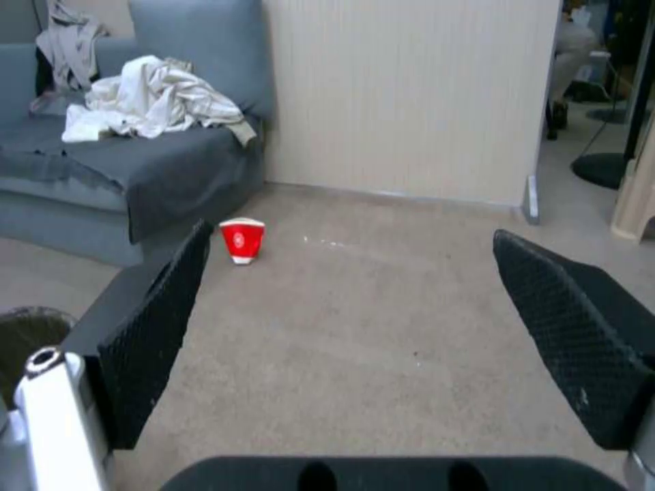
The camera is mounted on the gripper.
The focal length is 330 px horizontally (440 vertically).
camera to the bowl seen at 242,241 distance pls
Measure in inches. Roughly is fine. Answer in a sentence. Seen from the camera, the bowl seen at 242,241 lies at a depth of 44 inches.
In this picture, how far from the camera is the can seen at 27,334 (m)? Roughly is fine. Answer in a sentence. From the lens, the can seen at 27,334 is about 0.49 meters away.
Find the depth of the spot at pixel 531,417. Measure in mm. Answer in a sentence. The camera is separated from the spot at pixel 531,417 by 628 millimeters.
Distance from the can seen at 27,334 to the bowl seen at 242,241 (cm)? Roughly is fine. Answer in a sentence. The bowl seen at 242,241 and the can seen at 27,334 are 65 centimeters apart.
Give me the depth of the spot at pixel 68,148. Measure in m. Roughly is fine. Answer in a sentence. Along the camera's viewing axis, the spot at pixel 68,148 is 1.11 meters out.
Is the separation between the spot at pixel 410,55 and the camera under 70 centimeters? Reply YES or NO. NO
